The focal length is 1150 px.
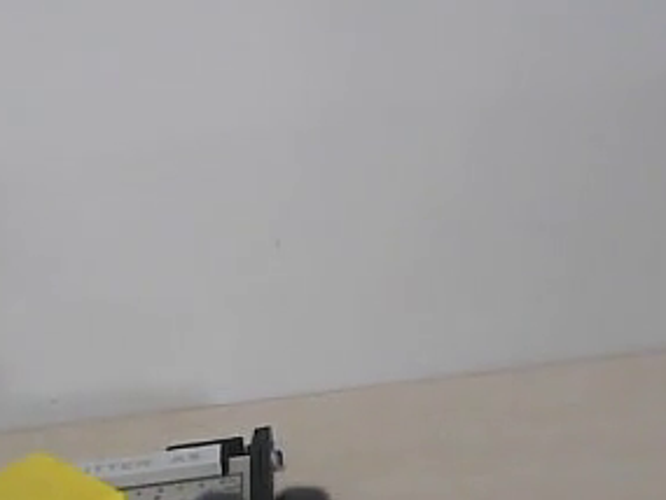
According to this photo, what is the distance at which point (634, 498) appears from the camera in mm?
572

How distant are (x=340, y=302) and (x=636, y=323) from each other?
0.184m

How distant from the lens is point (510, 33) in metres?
0.652

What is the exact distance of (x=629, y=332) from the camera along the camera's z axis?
0.726 m

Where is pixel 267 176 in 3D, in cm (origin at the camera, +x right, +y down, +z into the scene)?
(-3.8, -4.3, 67.3)

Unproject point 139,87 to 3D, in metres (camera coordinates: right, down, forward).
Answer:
(-0.110, -0.092, 0.648)

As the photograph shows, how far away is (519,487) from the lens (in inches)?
23.31

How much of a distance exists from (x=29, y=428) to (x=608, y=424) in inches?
13.95

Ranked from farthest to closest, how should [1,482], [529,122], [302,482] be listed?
[529,122] → [302,482] → [1,482]

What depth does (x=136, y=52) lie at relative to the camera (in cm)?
64.0

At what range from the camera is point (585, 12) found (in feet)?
2.133

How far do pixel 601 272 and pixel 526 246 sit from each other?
4.9 cm

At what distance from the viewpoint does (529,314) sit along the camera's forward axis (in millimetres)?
717

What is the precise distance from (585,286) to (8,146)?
1.165 ft

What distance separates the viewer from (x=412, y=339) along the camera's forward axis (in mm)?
719

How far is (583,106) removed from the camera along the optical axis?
671 millimetres

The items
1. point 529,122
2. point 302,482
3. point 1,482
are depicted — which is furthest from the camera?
point 529,122

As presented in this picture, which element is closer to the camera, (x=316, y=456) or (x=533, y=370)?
(x=316, y=456)

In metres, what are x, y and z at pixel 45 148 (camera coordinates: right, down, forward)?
(-0.166, -0.059, 0.658)

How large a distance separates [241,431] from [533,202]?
0.725ft

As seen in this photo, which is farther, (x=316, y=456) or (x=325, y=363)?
(x=325, y=363)

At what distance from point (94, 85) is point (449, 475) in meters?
0.291
